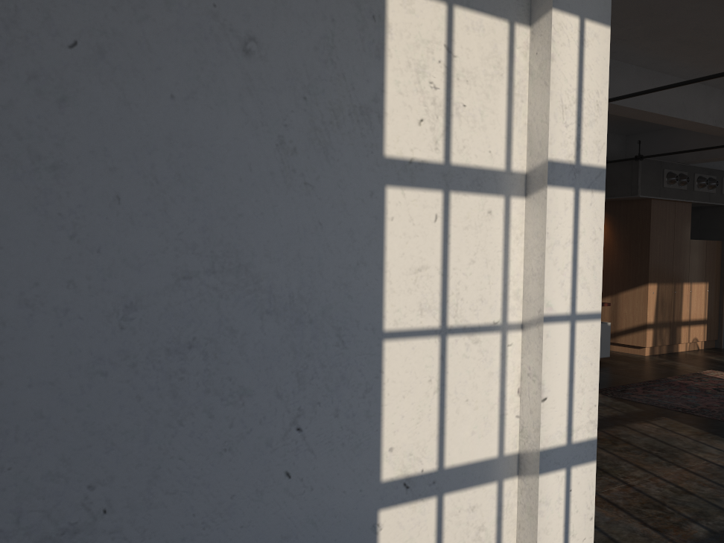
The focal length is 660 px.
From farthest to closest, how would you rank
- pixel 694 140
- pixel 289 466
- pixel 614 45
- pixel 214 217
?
pixel 694 140, pixel 614 45, pixel 289 466, pixel 214 217

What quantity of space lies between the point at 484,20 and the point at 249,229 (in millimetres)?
1443

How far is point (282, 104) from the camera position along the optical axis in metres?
2.42

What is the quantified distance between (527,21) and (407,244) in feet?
4.04

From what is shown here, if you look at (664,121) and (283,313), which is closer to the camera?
(283,313)

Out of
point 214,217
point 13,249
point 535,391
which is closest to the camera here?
point 13,249

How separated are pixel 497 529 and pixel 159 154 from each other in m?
2.23

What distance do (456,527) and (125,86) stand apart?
2.23 m

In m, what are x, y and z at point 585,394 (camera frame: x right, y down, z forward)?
(1.08, 0.60, 3.14)

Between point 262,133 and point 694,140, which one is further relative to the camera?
point 694,140

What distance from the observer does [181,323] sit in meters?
2.25

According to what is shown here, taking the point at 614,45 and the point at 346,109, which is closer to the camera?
the point at 346,109

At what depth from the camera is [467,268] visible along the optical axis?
9.52 ft

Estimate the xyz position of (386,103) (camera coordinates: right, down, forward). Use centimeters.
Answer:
(10, -67, 265)

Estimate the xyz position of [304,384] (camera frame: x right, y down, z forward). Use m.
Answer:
(-0.22, 0.43, 2.50)

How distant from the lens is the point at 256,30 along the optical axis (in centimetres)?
236

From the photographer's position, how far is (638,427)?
6424 millimetres

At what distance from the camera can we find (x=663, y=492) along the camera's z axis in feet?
15.2

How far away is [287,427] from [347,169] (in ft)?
3.31

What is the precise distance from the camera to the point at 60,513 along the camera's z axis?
2.07 metres

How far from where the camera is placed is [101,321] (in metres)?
2.12

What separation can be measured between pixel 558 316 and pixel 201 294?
1640 millimetres

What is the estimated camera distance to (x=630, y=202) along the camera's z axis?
37.4ft
